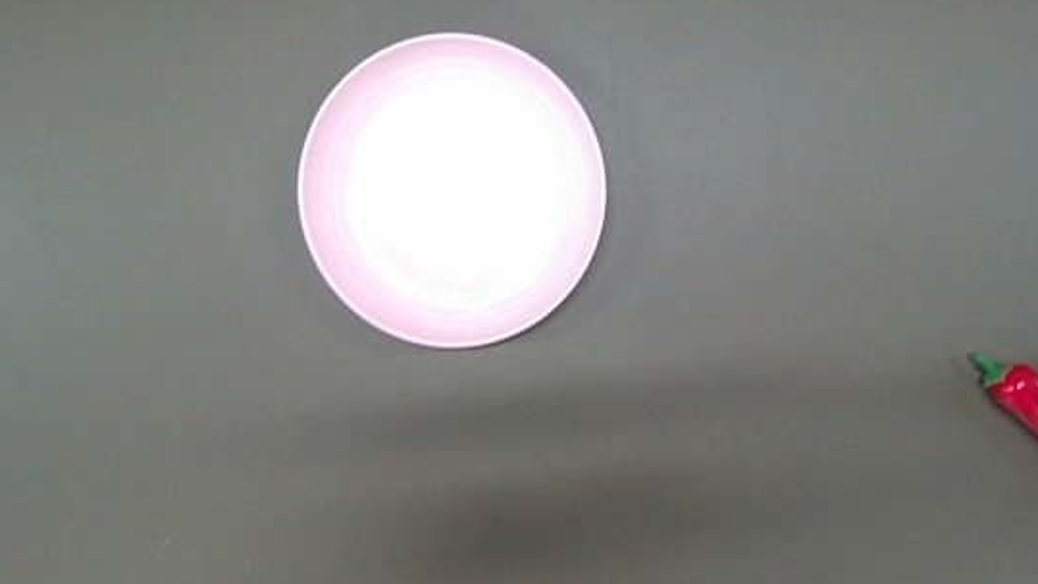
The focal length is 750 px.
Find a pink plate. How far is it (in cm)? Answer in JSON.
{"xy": [453, 170], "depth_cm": 48.8}
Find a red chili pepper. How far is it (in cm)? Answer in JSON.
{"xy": [1013, 386], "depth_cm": 48.5}
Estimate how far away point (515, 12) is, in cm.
48.2
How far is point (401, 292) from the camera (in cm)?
49.5
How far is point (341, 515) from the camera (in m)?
0.526
